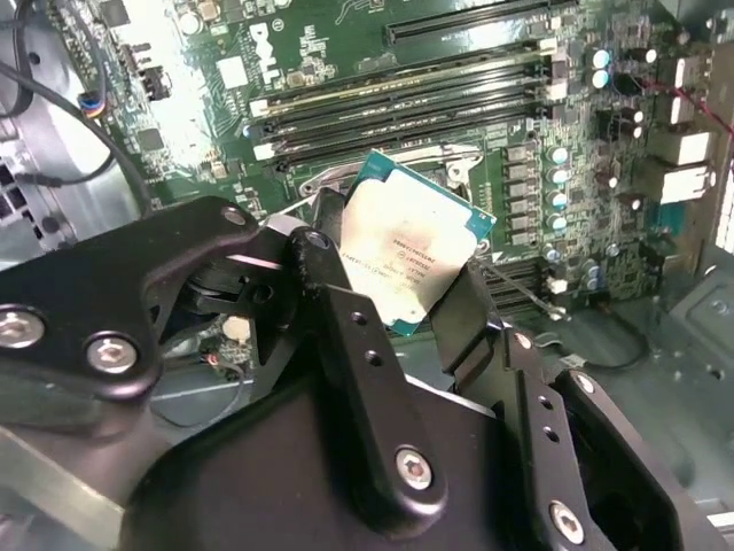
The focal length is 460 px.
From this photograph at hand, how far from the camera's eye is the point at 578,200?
26.8 centimetres

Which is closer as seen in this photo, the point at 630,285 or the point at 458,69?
the point at 458,69

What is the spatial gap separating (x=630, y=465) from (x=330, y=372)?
0.220 ft

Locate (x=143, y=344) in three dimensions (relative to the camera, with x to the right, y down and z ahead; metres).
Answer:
(-0.031, 0.010, 0.064)

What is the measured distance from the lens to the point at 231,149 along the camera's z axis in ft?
0.802

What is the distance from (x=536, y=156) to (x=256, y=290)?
0.203m

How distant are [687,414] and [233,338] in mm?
258

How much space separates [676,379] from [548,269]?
0.088 m

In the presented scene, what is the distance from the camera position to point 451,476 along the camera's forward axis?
7.3 cm

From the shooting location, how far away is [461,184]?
257 mm

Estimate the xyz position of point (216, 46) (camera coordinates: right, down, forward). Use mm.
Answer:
(-73, -111, 220)

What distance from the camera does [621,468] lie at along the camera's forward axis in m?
0.095

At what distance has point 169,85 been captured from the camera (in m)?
0.228

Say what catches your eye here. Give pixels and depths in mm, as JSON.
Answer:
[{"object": "cpu", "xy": [413, 246], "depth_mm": 142}]

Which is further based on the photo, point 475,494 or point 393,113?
point 393,113

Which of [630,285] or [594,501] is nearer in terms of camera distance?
[594,501]

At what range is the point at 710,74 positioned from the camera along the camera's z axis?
8.69 inches

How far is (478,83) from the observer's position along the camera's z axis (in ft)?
0.765
